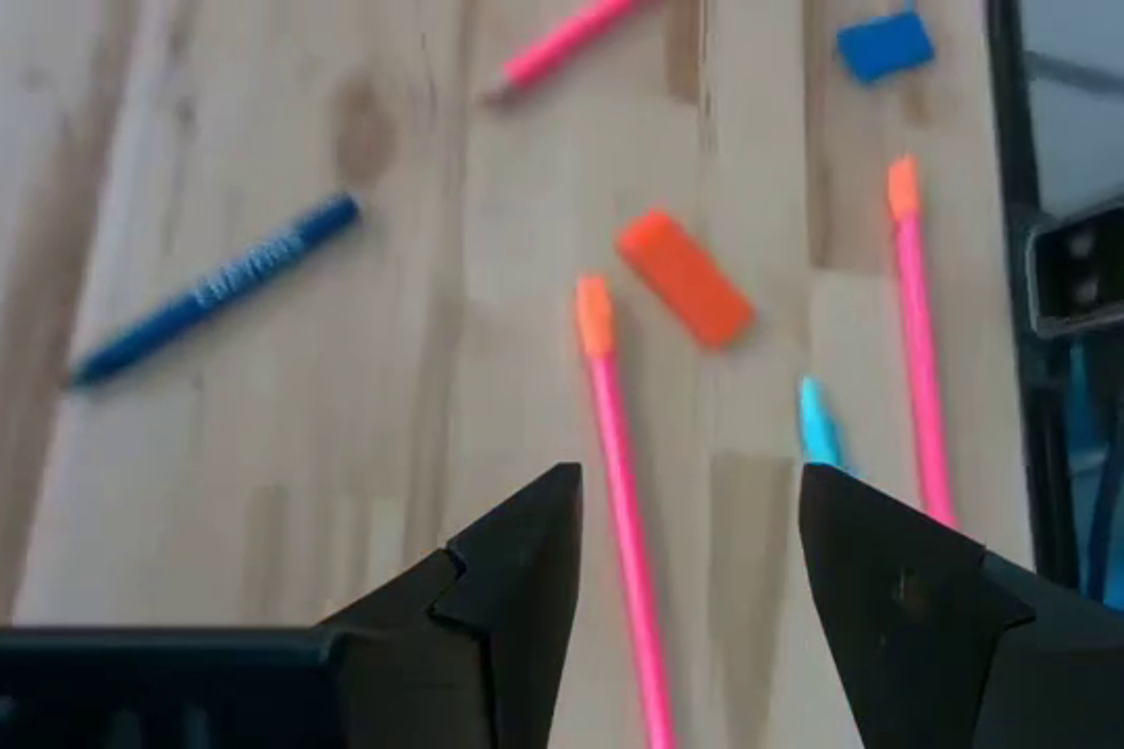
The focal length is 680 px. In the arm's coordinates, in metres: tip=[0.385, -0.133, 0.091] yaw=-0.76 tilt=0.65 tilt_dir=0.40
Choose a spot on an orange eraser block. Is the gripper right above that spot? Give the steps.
Orange eraser block: pixel (662, 252)
Spot straight below the gripper: (576, 520)
Gap right in the image ≈ 0.025 m
Gap up in the image ≈ 0.088 m
Image right, in the arm's axes = (cos(yaw), sin(yaw)) = (cos(-0.76), sin(-0.76)) = (0.725, -0.689)
Image up, in the arm's axes = (-sin(yaw), cos(yaw)) = (0.689, 0.725)
Move = gap right * image right + gap up * image up = 0.025 * (0.725, -0.689) + 0.088 * (0.689, 0.725) = (0.079, 0.047) m
Goal = tip + move = (0.385, -0.133) + (0.079, 0.047) = (0.464, -0.086) m
Distance to move = sqrt(0.079^2 + 0.047^2) = 0.092 m
Lined up (within 0.02 m)? 0.092 >= 0.02, so no
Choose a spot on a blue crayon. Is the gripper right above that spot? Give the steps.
Blue crayon: pixel (242, 277)
Spot straight below the gripper: (576, 520)
Gap right in the image ≈ -0.099 m
Gap up in the image ≈ 0.065 m
Image right, in the arm's axes = (cos(yaw), sin(yaw)) = (cos(-0.76), sin(-0.76)) = (0.725, -0.689)
Image up, in the arm's axes = (-sin(yaw), cos(yaw)) = (0.689, 0.725)
Move = gap right * image right + gap up * image up = -0.099 * (0.725, -0.689) + 0.065 * (0.689, 0.725) = (-0.027, 0.115) m
Goal = tip + move = (0.385, -0.133) + (-0.027, 0.115) = (0.358, -0.018) m
Distance to move = sqrt((-0.027)^2 + 0.115^2) = 0.118 m
Lined up (within 0.02 m)? 0.118 >= 0.02, so no
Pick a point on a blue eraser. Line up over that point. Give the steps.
Blue eraser: pixel (883, 44)
Spot straight below the gripper: (576, 520)
Gap right in the image ≈ 0.120 m
Gap up in the image ≈ 0.191 m
Image right, in the arm's axes = (cos(yaw), sin(yaw)) = (cos(-0.76), sin(-0.76)) = (0.725, -0.689)
Image up, in the arm's axes = (-sin(yaw), cos(yaw)) = (0.689, 0.725)
Move = gap right * image right + gap up * image up = 0.120 * (0.725, -0.689) + 0.191 * (0.689, 0.725) = (0.219, 0.056) m
Goal = tip + move = (0.385, -0.133) + (0.219, 0.056) = (0.604, -0.077) m
Distance to move = sqrt(0.219^2 + 0.056^2) = 0.226 m
Already lined up (within 0.02 m)? 0.226 >= 0.02, so no
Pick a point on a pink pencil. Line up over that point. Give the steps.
Pink pencil: pixel (592, 294)
Spot straight below the gripper: (576, 520)
Gap right in the image ≈ 0.002 m
Gap up in the image ≈ 0.071 m
Image right, in the arm's axes = (cos(yaw), sin(yaw)) = (cos(-0.76), sin(-0.76)) = (0.725, -0.689)
Image up, in the arm's axes = (-sin(yaw), cos(yaw)) = (0.689, 0.725)
Move = gap right * image right + gap up * image up = 0.002 * (0.725, -0.689) + 0.071 * (0.689, 0.725) = (0.050, 0.050) m
Goal = tip + move = (0.385, -0.133) + (0.050, 0.050) = (0.435, -0.083) m
Distance to move = sqrt(0.050^2 + 0.050^2) = 0.071 m
Already lined up (within 0.02 m)? 0.071 >= 0.02, so no
